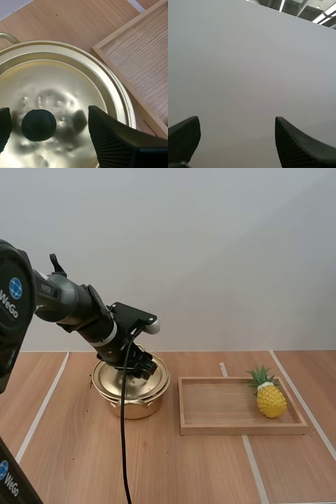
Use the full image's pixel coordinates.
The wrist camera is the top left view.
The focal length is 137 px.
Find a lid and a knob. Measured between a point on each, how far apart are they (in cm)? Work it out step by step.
Lid: pixel (56, 76), depth ≈ 14.4 cm
Knob: pixel (38, 125), depth ≈ 11.2 cm
Offset across the image ≈ 4.3 cm
Depth offset = 14.4 - 11.2 = 3.2 cm
Straight-line distance = √(offset across the image² + depth offset²) = √(4.3² + 3.2²) = 5.4 cm
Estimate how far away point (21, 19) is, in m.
0.24
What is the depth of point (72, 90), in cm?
14.1
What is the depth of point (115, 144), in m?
0.07
